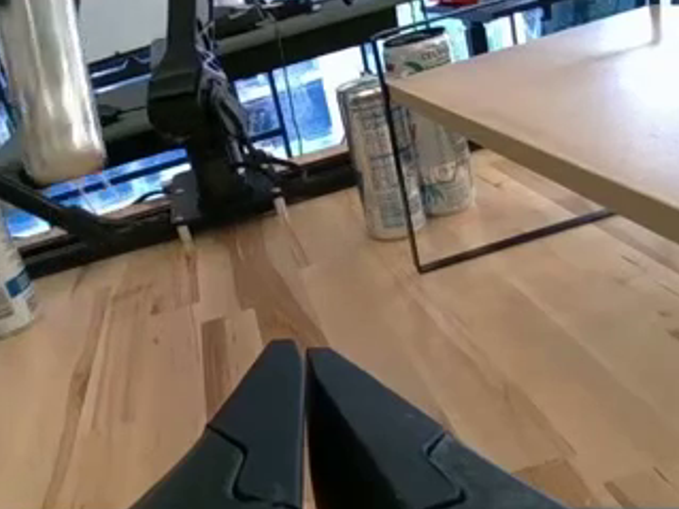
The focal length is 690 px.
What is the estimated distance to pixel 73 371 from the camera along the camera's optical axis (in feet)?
1.685

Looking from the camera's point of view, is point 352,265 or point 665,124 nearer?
point 665,124

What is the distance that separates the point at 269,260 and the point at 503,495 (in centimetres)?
57.1

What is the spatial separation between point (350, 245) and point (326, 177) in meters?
0.168

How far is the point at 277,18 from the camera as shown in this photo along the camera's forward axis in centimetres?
118.9

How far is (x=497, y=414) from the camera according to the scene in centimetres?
37.8

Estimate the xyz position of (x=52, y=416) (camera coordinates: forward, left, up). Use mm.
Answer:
(462, 201, -113)

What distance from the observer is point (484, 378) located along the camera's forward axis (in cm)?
40.7

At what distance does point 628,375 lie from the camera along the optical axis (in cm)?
38.5

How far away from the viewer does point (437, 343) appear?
1.471 feet

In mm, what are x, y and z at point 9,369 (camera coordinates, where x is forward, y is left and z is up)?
(540, 272, -95)

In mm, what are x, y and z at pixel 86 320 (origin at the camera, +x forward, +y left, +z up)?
(597, 228, -59)

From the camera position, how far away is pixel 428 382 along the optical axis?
1.362ft

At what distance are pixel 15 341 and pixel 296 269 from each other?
0.851 feet

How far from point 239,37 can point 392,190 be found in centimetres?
65.0

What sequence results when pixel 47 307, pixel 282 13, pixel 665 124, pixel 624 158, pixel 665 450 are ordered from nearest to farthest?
1. pixel 624 158
2. pixel 665 124
3. pixel 665 450
4. pixel 47 307
5. pixel 282 13

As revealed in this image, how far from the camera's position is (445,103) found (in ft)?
1.292

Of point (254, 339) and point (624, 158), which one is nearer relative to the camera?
point (624, 158)

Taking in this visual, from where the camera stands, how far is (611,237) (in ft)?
1.747

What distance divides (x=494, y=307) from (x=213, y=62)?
412mm

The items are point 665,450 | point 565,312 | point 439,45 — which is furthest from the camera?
point 439,45

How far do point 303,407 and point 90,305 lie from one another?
0.591m

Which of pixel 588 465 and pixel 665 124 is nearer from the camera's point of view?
pixel 665 124
